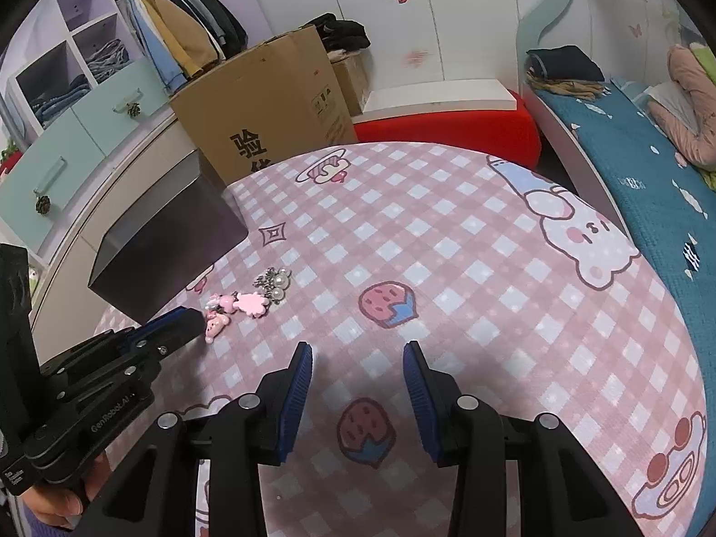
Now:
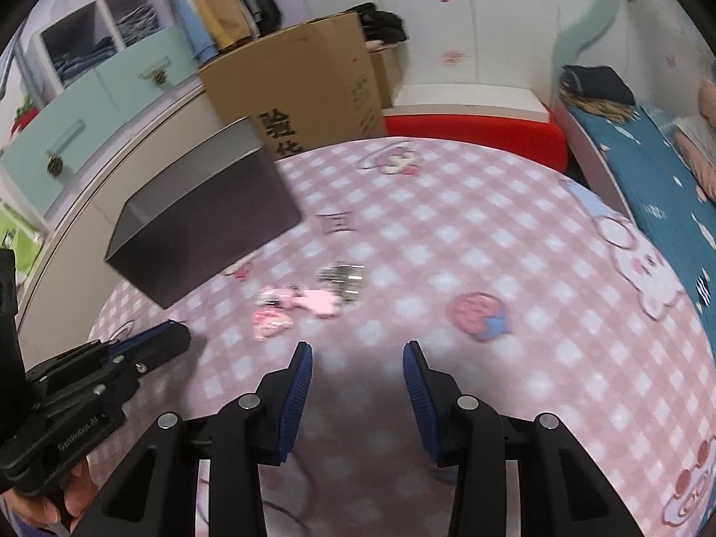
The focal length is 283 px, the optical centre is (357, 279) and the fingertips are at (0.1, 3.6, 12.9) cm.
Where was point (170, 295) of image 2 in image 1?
[146, 313]
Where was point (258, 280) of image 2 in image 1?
[211, 291]
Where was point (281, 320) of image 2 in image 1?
[221, 322]
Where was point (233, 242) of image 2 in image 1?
[191, 261]
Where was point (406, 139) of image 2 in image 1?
[342, 147]
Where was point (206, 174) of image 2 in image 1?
[161, 204]
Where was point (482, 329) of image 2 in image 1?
[388, 315]
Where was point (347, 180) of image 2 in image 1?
[285, 194]
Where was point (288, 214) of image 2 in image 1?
[232, 232]
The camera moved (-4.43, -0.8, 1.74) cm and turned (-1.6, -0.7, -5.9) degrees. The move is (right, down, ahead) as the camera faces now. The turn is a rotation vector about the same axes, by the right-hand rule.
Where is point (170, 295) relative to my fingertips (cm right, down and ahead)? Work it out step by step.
Same point in image 1: (146, 313)
Lens distortion: too large to triangulate
Depth ≈ 18.4 cm
Right of the camera ≈ -14.6 cm
Down from the camera ≈ 1.3 cm
Offset = (right, down, depth) - fingertips = (-14.6, 1.3, 18.4) - (0.1, 3.6, 12.9) = (-14.7, -2.3, 5.5) cm
Is that point where the fingertips would close? no
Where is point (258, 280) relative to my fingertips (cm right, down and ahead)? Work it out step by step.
Same point in image 1: (211, 291)
Lens distortion: too large to triangulate
Depth ≈ 17.9 cm
Right of the camera ≈ -6.6 cm
Down from the camera ≈ 0.1 cm
Offset = (right, down, depth) - fingertips = (-6.6, 0.1, 17.9) - (0.1, 3.6, 12.9) = (-6.7, -3.5, 5.0) cm
Is that point where the fingertips would close? no
